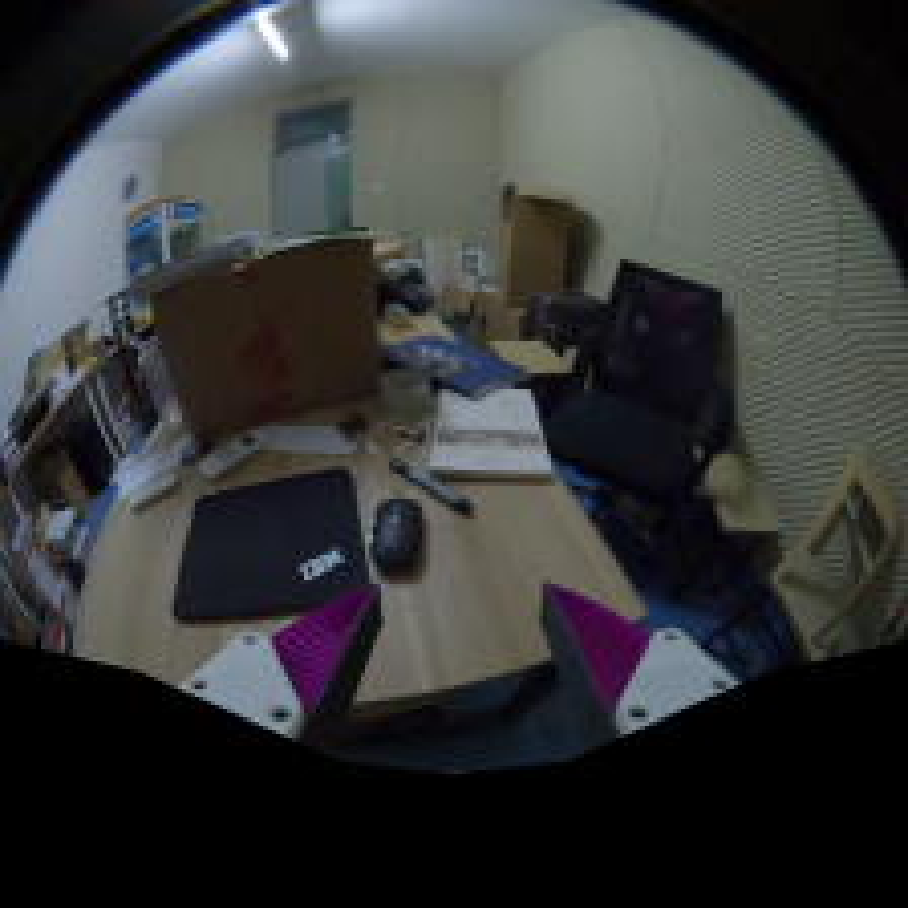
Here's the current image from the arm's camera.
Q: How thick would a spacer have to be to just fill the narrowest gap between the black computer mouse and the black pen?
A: 4.4 centimetres
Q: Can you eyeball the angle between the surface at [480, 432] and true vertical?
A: 88°
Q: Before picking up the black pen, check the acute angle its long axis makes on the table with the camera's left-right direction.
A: 39°
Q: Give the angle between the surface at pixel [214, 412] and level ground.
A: 88°
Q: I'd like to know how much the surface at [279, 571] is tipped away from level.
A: 1°
